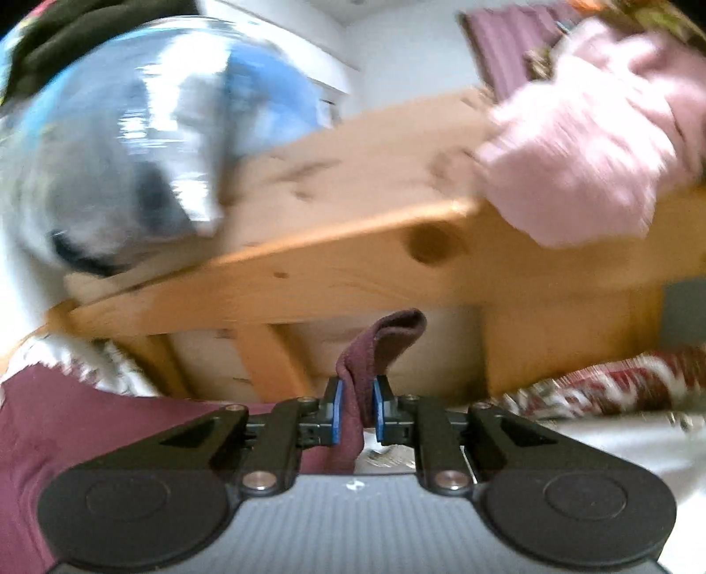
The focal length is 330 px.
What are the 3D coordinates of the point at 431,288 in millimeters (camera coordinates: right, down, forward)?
(40, -10, 173)

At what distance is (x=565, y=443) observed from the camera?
60 mm

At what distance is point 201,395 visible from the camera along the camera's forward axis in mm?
332

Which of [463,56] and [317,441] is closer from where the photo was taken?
[317,441]

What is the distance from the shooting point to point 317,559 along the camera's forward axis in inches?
1.43

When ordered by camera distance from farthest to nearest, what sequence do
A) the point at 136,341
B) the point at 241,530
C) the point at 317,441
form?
the point at 136,341 > the point at 317,441 > the point at 241,530

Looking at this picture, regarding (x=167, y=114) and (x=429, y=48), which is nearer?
(x=167, y=114)

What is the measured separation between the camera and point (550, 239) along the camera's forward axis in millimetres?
124

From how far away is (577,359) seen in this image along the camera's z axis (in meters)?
0.16

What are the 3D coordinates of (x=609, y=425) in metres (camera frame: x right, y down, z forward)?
(0.132, 0.062, 0.125)

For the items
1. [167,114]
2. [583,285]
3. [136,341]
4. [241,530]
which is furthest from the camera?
[136,341]

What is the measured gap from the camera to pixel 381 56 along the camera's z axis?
6.471ft

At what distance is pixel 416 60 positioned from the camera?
74.61 inches

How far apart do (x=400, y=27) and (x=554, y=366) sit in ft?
9.07

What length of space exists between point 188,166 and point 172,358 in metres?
0.26

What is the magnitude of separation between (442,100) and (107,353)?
1.445 ft

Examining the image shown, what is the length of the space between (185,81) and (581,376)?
9.93 inches

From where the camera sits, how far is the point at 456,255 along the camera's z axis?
0.16 meters

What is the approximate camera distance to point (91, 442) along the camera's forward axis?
209 millimetres

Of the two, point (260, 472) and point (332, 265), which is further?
point (332, 265)

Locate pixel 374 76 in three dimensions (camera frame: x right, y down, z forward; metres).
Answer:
(0.129, -1.754, 2.057)

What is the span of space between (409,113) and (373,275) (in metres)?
0.10

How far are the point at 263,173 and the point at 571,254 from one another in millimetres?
187
